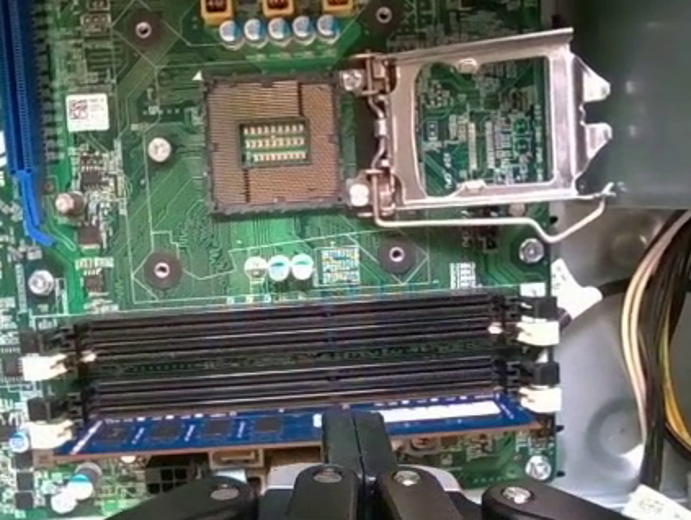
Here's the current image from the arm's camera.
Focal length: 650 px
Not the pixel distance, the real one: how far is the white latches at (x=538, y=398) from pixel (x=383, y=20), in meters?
0.125 m

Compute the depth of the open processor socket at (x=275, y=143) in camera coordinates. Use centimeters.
20.2 cm

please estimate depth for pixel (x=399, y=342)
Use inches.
8.1 in

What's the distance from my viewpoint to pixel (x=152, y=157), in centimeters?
19.7 cm

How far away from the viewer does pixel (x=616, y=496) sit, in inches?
9.1 in

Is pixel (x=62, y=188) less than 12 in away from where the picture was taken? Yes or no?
Yes

